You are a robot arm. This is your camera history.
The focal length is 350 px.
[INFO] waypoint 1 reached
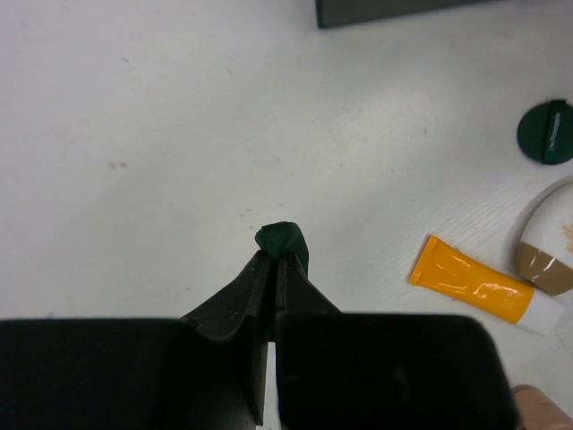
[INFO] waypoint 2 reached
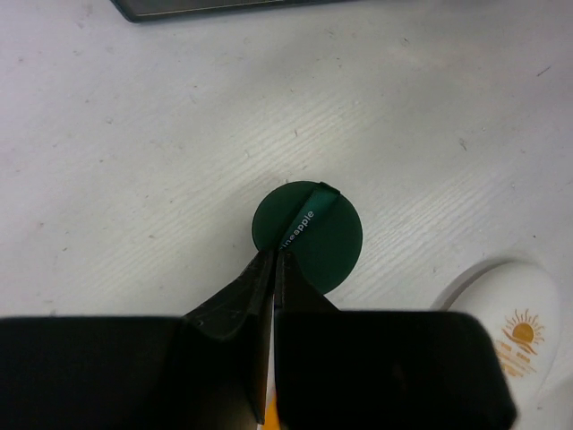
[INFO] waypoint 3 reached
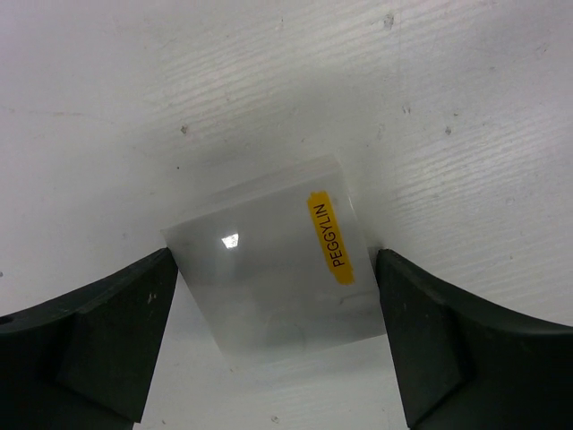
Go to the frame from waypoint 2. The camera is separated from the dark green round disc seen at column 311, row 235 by 14.7 cm.
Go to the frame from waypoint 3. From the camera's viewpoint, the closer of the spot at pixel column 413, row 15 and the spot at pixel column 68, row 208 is the spot at pixel column 413, row 15.
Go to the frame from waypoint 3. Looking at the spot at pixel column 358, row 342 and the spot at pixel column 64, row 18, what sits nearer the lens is the spot at pixel column 64, row 18.
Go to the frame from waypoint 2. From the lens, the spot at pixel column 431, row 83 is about 19.1 cm away.
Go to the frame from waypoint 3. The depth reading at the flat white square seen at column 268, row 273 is 14.2 cm.
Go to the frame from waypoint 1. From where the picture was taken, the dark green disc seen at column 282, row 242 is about 13.3 cm away.
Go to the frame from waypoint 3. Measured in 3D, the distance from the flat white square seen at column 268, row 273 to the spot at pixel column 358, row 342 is 6.0 cm.
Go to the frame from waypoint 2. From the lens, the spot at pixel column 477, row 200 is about 19.5 cm away.
